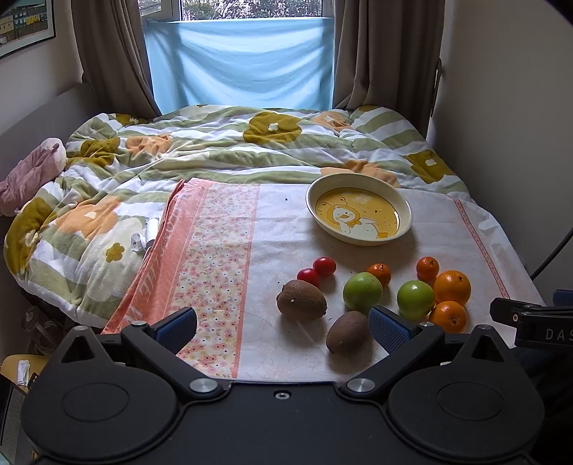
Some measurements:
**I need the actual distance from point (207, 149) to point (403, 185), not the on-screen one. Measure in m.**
0.757 metres

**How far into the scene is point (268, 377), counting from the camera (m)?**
That's 0.285 metres.

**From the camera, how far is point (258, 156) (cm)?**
Approximately 94.7 centimetres.

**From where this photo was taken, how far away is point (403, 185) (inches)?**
Its depth is about 33.5 inches.

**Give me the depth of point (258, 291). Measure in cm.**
Maybe 36.9 centimetres.

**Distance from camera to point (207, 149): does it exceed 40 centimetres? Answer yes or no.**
Yes

